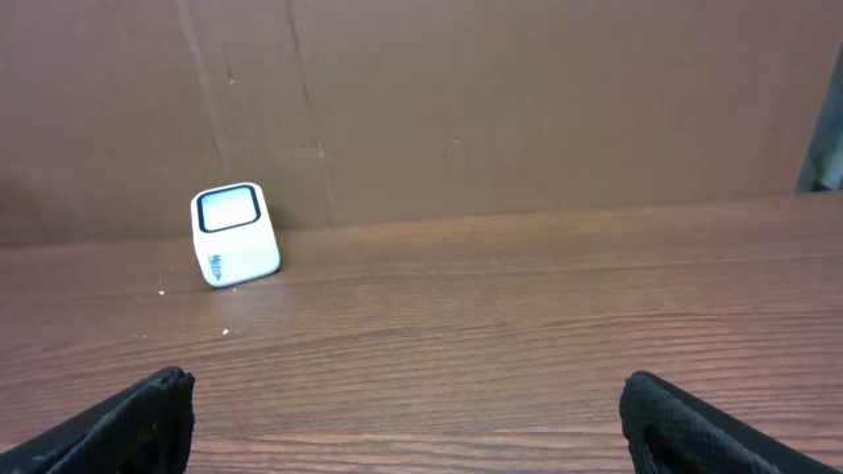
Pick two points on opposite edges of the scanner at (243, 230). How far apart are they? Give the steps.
True size ~ 8.9 cm
Edges: (194, 244), (271, 223)
Size in pixels = sqrt((271 - 194)**2 + (244 - 223)**2) = 80 px
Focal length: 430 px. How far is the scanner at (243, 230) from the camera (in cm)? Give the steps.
Distance from the camera = focal length * true size / size in pixels = 430 * 8.9 / 80 = 47.8 cm
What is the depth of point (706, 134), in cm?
55.7
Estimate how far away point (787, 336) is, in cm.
34.7
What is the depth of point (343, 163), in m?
0.608
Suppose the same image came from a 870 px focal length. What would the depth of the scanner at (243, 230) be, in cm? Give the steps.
Distance from the camera = focal length * true size / size in pixels = 870 * 8.9 / 80 = 96.8 cm
